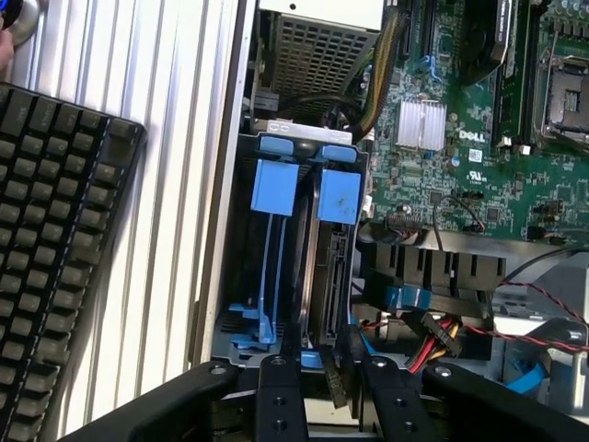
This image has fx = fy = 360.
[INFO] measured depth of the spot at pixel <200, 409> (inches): 4
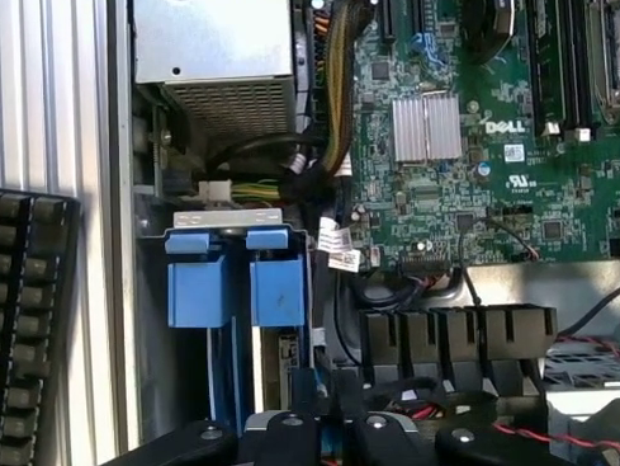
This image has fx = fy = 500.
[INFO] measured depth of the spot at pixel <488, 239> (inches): 14
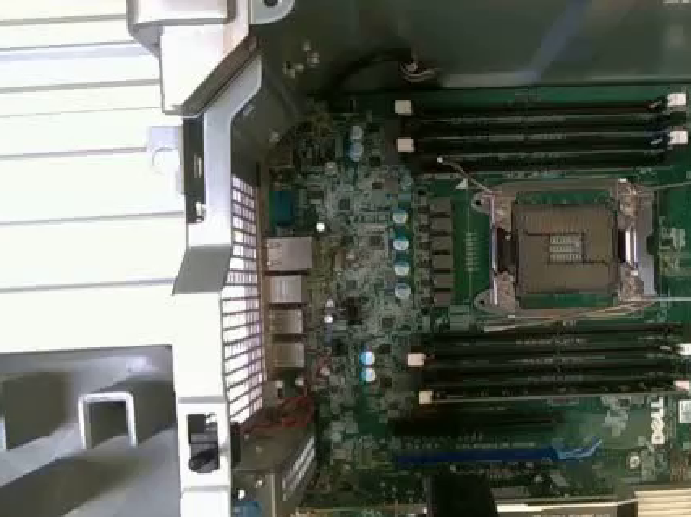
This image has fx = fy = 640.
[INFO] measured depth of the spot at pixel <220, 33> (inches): 9
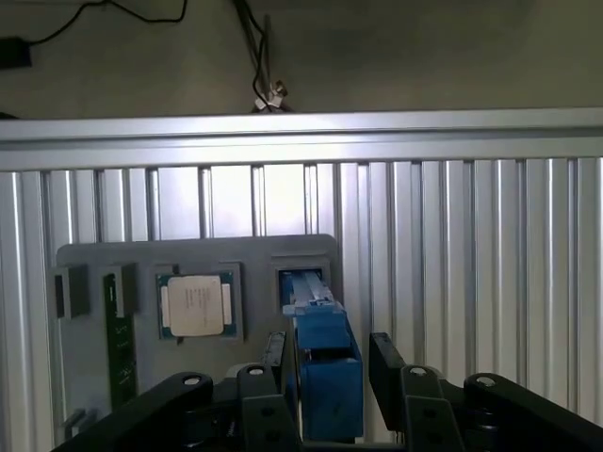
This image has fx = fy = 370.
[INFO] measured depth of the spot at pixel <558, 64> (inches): 43
